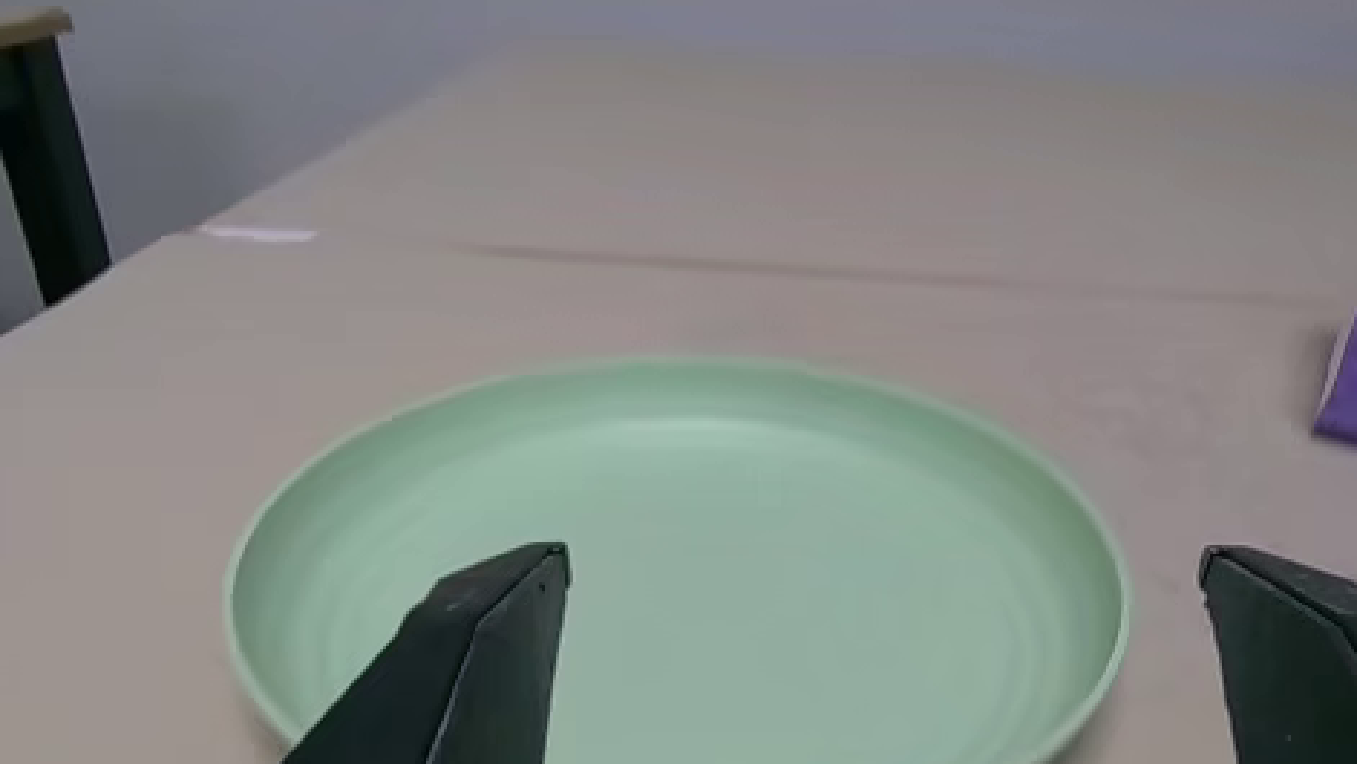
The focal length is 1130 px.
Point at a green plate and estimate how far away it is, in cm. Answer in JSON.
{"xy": [848, 615], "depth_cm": 25.7}
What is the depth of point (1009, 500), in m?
0.284
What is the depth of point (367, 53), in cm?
129.8
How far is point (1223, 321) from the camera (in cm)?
46.3
